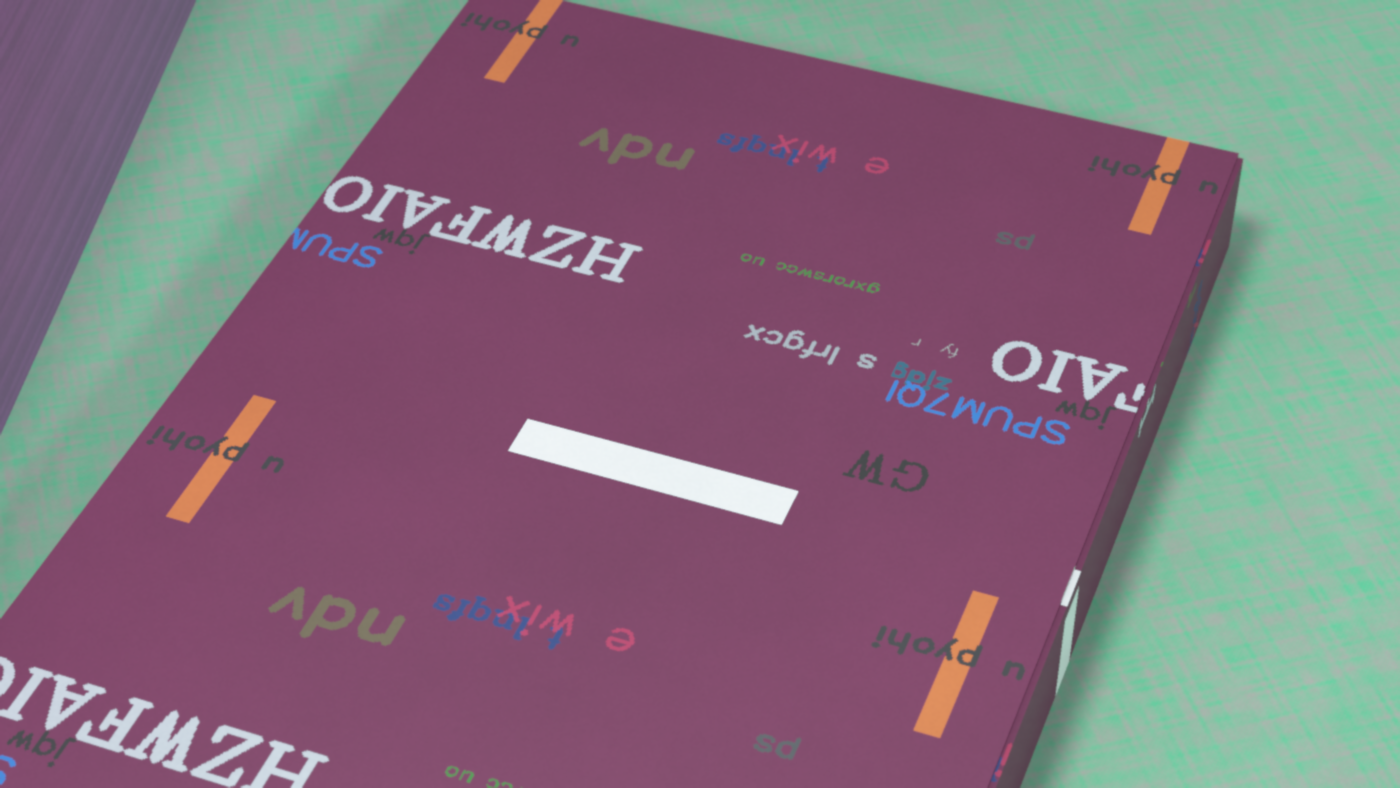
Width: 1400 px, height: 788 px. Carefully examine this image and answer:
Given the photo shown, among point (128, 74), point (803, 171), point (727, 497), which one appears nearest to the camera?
point (727, 497)

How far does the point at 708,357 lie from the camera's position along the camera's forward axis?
19.77 inches

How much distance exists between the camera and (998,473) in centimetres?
48.1

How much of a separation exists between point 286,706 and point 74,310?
0.427ft

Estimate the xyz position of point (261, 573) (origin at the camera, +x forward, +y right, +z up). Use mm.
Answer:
(464, -69, -28)

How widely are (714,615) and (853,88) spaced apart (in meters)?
0.140

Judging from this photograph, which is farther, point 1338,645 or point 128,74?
point 128,74

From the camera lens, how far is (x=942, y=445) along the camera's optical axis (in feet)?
1.595

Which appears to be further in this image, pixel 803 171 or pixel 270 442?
pixel 803 171

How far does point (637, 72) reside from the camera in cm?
56.2

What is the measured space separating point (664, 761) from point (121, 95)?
8.14 inches

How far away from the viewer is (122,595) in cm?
46.1

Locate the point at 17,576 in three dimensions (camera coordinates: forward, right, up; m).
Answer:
(0.494, -0.115, -0.031)

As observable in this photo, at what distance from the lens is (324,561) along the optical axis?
46.6 cm

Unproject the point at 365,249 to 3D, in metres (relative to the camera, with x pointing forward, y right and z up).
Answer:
(0.523, -0.060, 0.026)

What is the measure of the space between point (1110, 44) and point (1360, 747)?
0.191 meters

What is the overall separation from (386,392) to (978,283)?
0.106 metres

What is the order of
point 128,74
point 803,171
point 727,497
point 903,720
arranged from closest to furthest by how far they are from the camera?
point 903,720
point 727,497
point 803,171
point 128,74

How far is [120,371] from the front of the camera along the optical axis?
1.746 feet

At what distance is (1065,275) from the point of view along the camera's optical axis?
0.518m

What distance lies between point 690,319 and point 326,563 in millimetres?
83

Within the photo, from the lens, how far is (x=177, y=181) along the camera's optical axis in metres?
0.573

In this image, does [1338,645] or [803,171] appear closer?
[1338,645]
